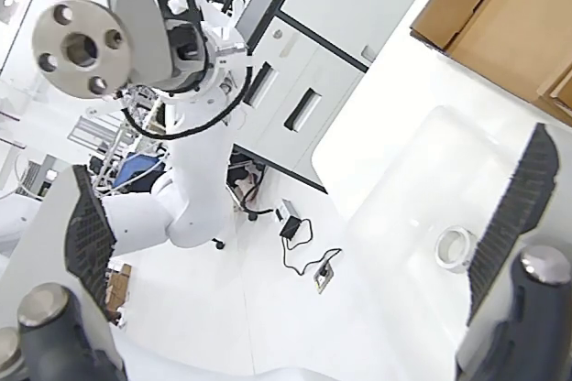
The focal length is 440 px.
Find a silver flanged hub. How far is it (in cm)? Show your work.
Position in the image: (81, 43)
Edge pixels: (82, 0), (82, 97)
Size in pixels = 97 − 0 = 97 px
True size ≈ 5.3 cm
Distance from the camera = focal length × true size / size in pixels = 440 × 5.3 / 97 = 24.0 cm
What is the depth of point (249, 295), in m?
2.634
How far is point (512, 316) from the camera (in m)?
0.070
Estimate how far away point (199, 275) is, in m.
3.530
